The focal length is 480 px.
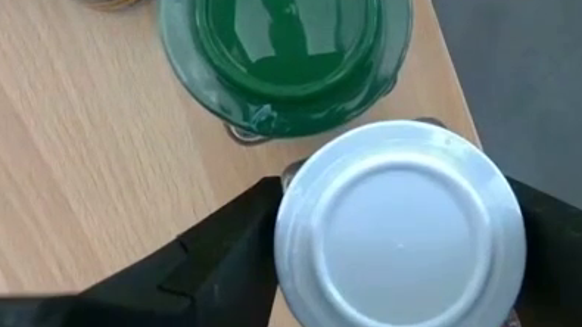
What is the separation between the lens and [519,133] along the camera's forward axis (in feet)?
3.65

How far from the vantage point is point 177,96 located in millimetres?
190

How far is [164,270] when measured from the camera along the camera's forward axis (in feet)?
0.22

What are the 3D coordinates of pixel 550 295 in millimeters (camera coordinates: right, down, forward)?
(45, 23, 81)

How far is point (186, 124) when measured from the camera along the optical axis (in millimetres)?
191

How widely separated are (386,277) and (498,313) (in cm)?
2.1

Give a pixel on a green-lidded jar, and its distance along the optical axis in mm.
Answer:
[289, 8], 80 mm

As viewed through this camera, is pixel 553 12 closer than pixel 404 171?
No

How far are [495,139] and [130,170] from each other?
108.0 centimetres

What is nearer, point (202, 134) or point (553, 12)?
point (202, 134)

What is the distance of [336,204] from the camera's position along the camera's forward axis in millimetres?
85

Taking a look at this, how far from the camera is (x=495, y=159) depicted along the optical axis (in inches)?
44.22

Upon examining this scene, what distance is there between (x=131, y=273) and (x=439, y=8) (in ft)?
3.75

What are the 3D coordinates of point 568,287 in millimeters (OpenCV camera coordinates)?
(45, 20, 75)

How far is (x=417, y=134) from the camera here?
3.33 inches

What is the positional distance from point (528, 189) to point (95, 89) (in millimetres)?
159

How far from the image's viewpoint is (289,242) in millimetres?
86

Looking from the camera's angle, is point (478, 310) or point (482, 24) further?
point (482, 24)
